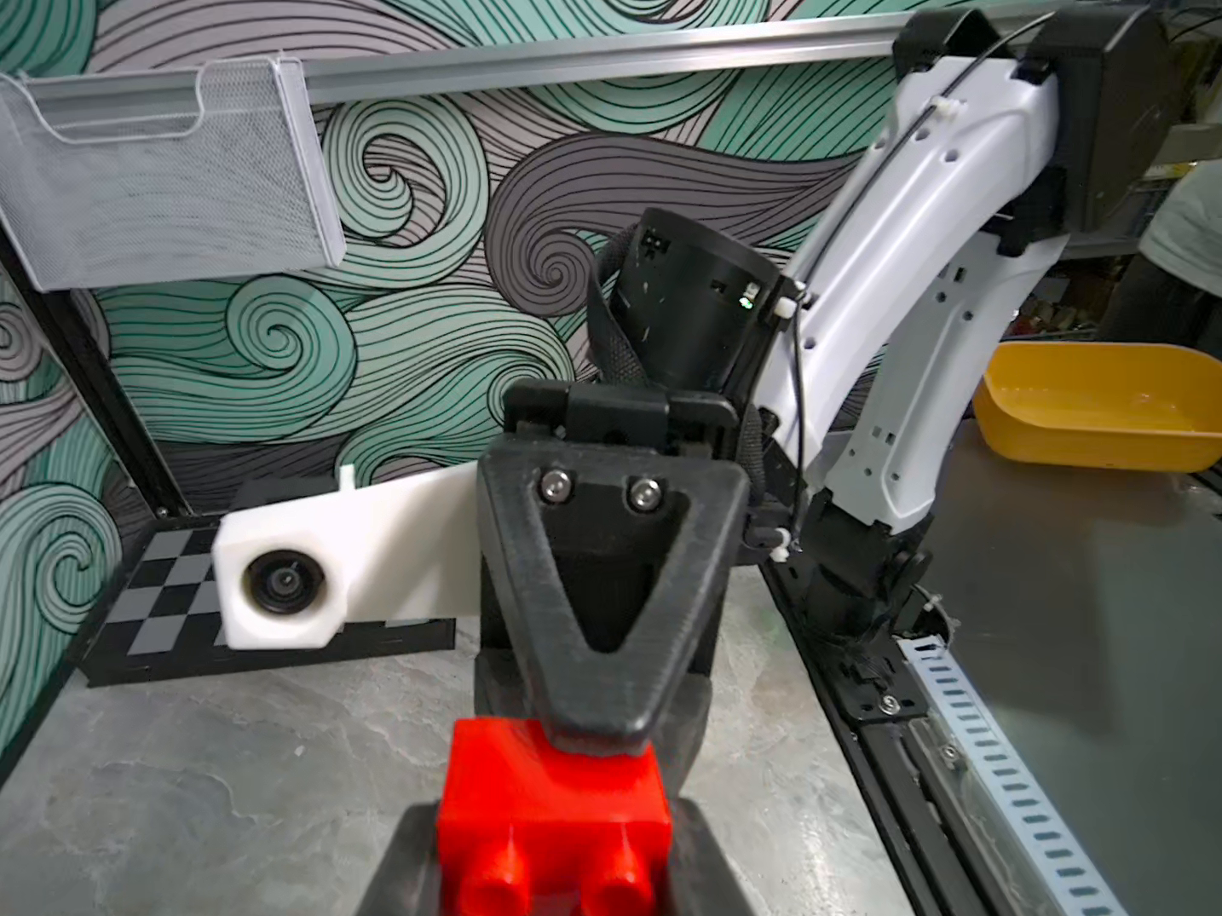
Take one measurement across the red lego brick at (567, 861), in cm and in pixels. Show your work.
Real size: about 3.0 cm
Edges: (440, 861), (665, 861)
Size in pixels = 665 - 440 = 225 px
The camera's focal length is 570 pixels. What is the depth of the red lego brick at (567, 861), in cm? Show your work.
Depth = focal length * real size / size in pixels = 570 * 3.0 / 225 = 7.6 cm
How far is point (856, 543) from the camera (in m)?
0.46
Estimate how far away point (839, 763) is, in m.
0.46
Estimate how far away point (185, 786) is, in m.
0.47
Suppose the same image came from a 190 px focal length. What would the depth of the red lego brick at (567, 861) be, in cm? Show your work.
Depth = focal length * real size / size in pixels = 190 * 3.0 / 225 = 2.5 cm
